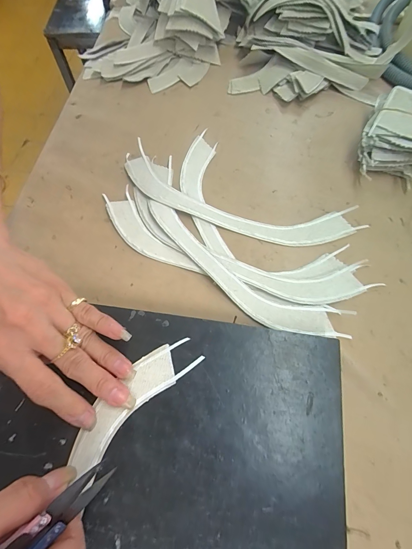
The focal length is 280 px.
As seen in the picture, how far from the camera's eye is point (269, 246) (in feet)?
0.92

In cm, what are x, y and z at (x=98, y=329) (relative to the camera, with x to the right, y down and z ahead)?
(-7.8, 4.0, 20.2)

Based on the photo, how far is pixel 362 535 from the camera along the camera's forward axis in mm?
185

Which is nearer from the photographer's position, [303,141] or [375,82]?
[303,141]

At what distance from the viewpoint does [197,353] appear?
0.706 ft

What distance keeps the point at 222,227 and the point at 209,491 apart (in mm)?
218

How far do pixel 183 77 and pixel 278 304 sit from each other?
0.35 meters

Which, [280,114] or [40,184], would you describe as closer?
[40,184]

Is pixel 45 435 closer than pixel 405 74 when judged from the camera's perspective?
Yes

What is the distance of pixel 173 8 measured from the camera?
0.36 meters

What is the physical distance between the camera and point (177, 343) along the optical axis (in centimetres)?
21.7

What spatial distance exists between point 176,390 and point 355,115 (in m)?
0.39

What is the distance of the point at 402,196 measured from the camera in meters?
0.30

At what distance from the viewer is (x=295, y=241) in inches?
11.08

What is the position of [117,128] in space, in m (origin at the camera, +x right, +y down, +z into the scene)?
(-0.113, -0.186, 0.356)

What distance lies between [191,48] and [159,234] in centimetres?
30.4

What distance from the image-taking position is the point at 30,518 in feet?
0.47

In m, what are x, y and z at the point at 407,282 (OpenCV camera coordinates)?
(0.190, 0.007, 0.264)

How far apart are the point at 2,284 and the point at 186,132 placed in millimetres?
271

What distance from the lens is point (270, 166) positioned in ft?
1.07

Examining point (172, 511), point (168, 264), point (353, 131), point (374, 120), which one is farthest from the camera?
point (353, 131)

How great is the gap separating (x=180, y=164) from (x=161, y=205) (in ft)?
0.20

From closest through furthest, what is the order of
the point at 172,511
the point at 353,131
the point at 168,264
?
the point at 172,511, the point at 168,264, the point at 353,131
